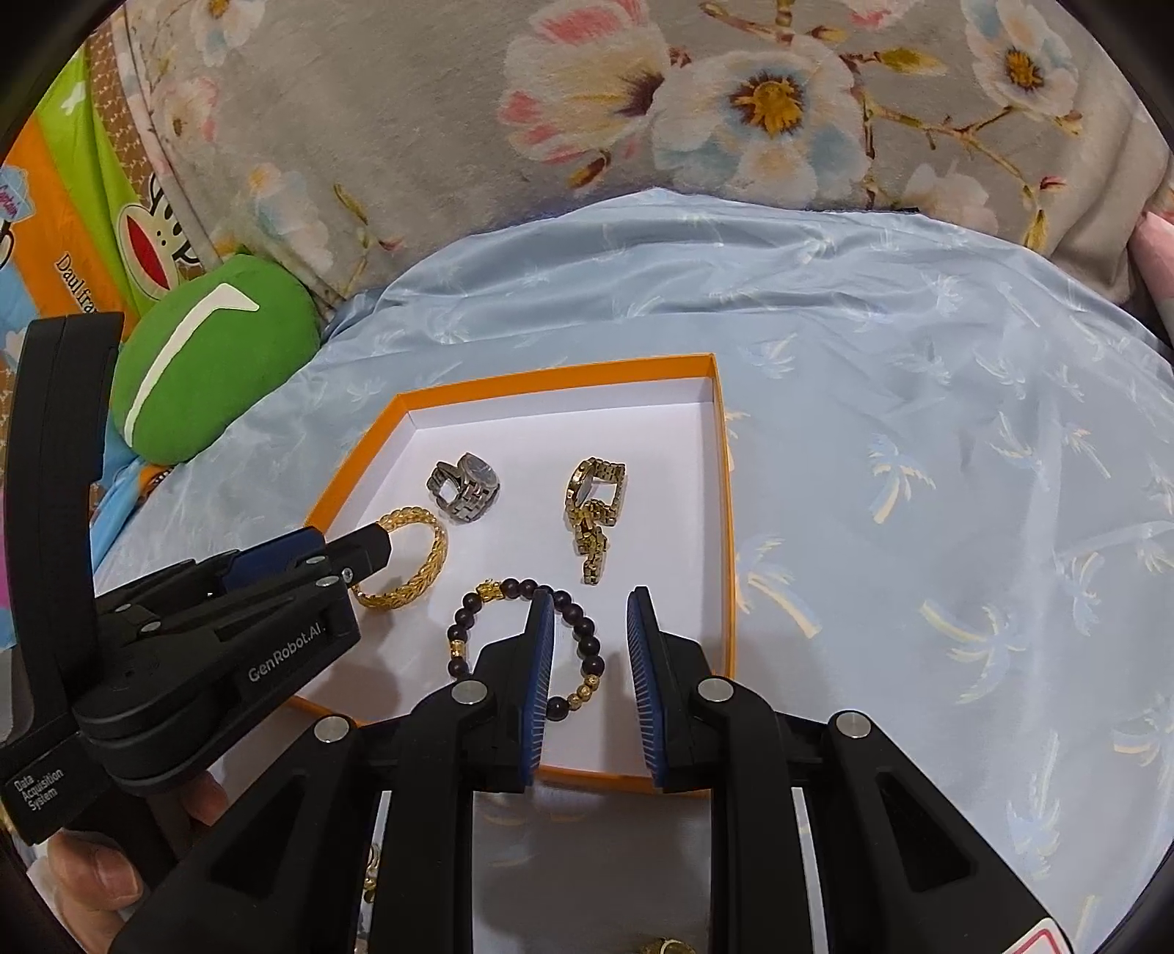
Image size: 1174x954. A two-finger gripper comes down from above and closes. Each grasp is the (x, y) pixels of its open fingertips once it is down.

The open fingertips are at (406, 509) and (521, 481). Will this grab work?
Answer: No

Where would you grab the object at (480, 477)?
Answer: [[433, 463], [492, 517]]

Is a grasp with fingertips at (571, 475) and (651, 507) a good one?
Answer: Yes

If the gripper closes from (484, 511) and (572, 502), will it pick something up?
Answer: No

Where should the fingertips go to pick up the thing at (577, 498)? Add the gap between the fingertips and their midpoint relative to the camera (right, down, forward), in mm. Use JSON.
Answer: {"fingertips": [[547, 494], [655, 502]], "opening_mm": 53, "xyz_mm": [4, 2, 210]}

